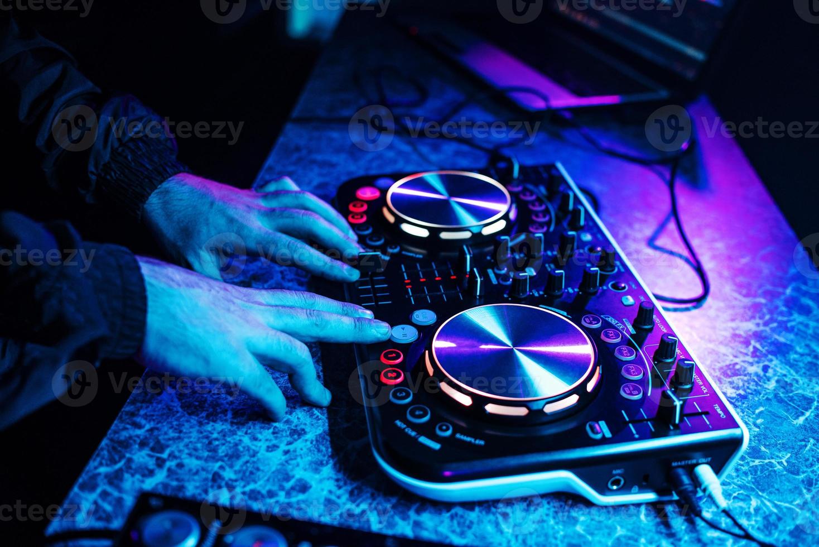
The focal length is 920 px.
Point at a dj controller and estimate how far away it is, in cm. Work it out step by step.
Location: (521, 344)
Endpoints: (338, 190), (724, 471)
Size in the image = √((724 - 338)² + (471 - 190)²) = 477 px
Actual size ≈ 34.0 cm
Distance from the camera = focal length × actual size / size in the image = 920 × 34.0 / 477 = 65.6 cm
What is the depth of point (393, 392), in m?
0.631
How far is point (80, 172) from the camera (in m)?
0.842
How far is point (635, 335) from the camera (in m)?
0.680
